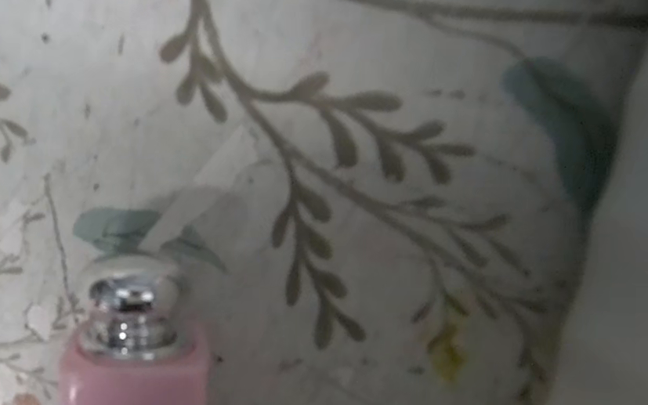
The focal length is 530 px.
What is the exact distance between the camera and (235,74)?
8.1 cm

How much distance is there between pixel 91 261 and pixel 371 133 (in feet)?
0.15

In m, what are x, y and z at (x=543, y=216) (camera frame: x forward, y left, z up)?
(0.096, -0.032, -0.003)

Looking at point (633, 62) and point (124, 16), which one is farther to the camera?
point (633, 62)

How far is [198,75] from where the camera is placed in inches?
3.14

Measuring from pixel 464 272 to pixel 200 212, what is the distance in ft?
0.14

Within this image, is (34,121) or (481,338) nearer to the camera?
(34,121)

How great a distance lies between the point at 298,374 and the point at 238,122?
0.131 ft

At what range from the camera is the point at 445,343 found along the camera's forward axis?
95mm

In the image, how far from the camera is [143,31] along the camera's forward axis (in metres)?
0.08

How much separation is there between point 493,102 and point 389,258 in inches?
1.02

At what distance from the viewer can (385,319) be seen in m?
0.09

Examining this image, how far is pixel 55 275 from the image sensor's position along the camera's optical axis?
3.01 inches

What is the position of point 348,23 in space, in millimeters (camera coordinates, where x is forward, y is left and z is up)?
(85, -2, 24)

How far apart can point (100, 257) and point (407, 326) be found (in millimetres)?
51

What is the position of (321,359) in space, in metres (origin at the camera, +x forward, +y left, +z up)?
(0.090, 0.001, -0.025)

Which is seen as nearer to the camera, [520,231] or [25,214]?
[25,214]

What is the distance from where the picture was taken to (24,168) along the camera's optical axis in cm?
7.4

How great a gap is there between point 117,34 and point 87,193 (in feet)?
0.07

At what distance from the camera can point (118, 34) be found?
0.249 ft

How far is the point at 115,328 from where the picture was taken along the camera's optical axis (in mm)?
67
